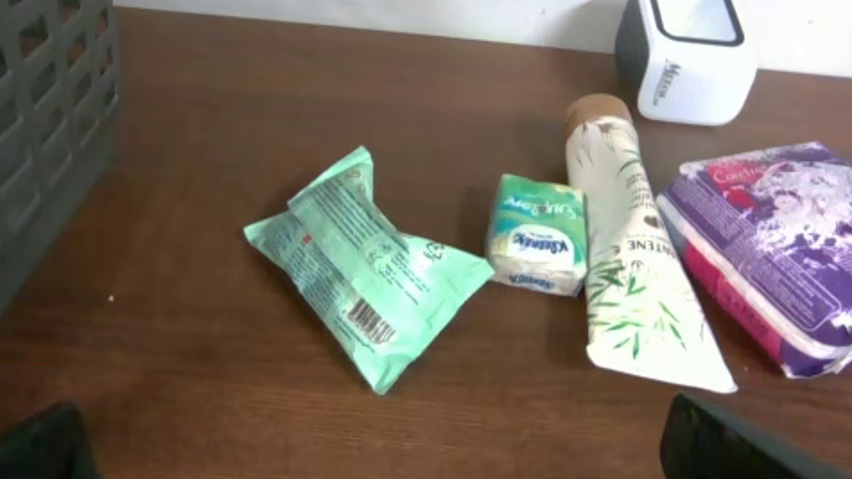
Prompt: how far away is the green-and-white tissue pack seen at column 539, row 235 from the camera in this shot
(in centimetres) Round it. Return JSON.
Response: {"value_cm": 32}

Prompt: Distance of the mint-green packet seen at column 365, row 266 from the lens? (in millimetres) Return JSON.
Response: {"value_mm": 279}

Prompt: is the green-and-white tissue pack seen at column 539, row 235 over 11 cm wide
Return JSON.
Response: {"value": false}

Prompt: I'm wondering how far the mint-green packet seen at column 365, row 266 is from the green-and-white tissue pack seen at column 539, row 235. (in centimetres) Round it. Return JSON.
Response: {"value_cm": 11}

